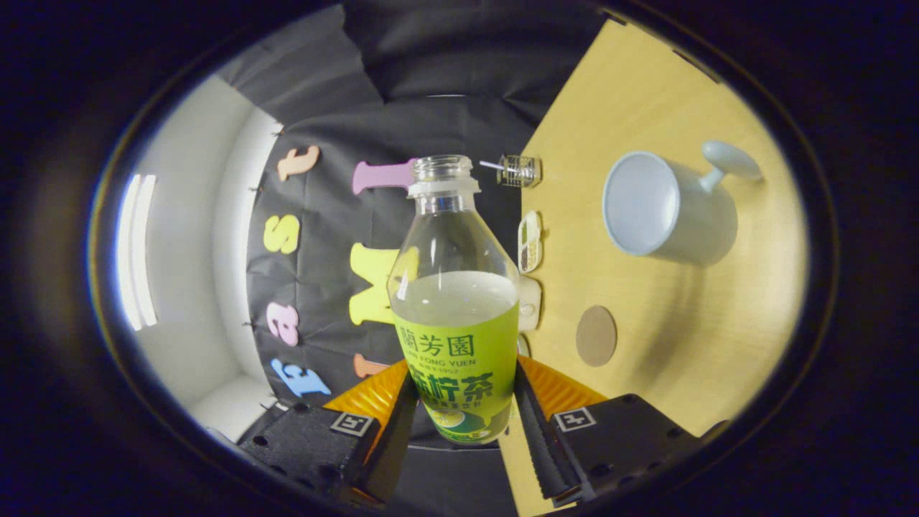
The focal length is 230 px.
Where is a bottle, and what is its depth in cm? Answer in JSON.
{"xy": [451, 286], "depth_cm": 8.8}
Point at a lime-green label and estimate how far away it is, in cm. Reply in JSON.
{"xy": [461, 357], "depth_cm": 8.9}
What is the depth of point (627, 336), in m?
0.199
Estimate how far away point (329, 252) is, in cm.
82.8
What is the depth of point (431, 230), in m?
0.095
